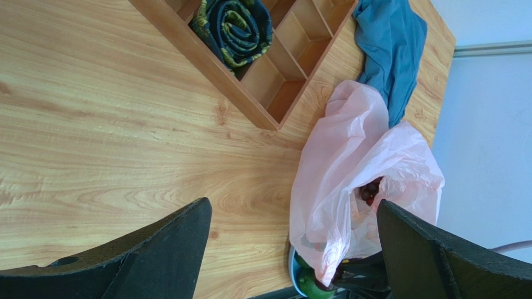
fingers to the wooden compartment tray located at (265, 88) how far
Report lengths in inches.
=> Measured from the fingertips, the wooden compartment tray located at (265, 88) is 12.6 in away.
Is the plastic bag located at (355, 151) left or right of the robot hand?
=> Measured against the claw, the plastic bag located at (355, 151) lies right.
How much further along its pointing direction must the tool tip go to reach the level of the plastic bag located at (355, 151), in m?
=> For the fingertips to be even with the plastic bag located at (355, 151), the arm must advance 0.232 m.
